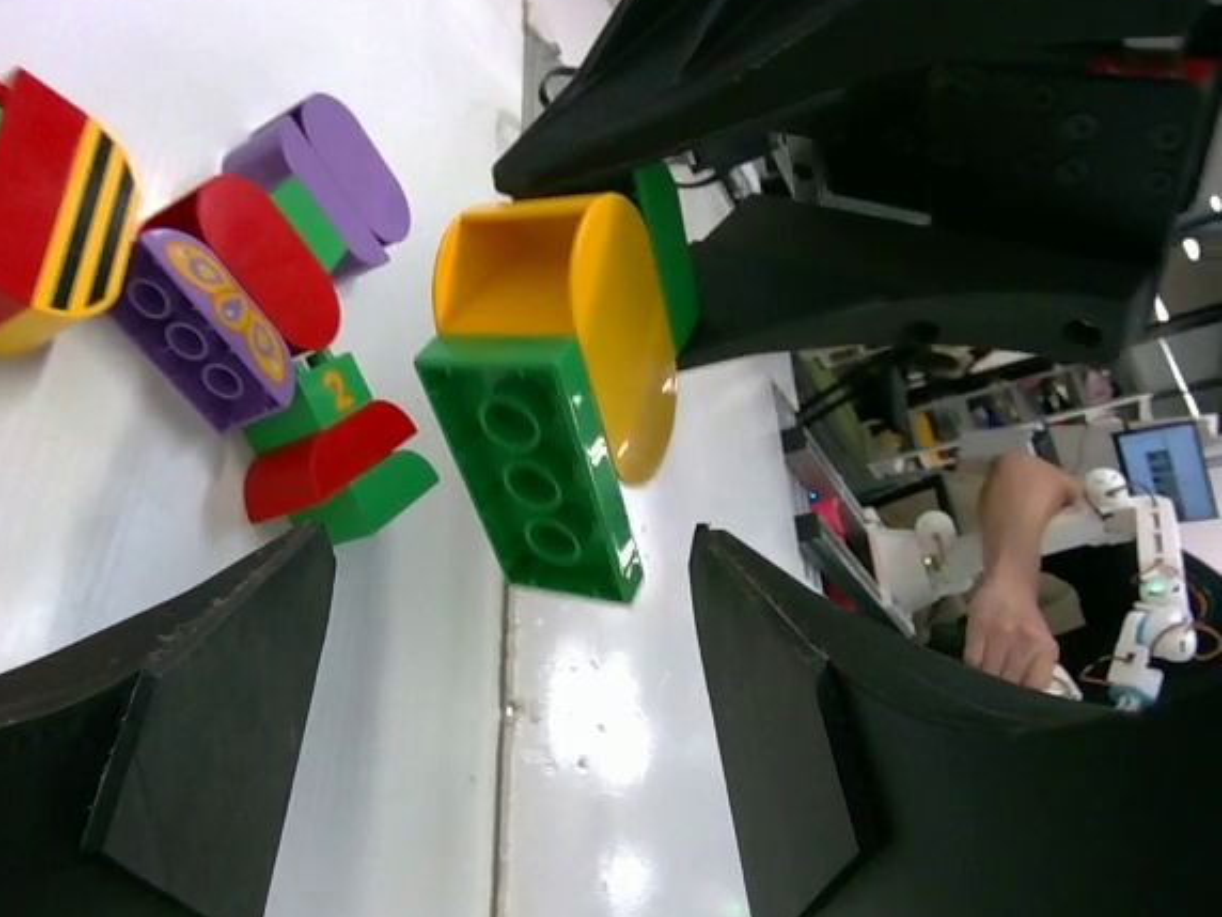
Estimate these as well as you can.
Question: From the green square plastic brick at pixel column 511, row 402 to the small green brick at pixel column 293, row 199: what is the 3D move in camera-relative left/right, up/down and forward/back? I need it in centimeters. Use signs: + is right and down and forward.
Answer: -8.1, -7.8, +14.1

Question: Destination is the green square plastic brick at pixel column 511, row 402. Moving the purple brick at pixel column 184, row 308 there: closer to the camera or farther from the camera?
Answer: closer

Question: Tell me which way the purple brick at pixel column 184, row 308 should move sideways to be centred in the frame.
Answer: right

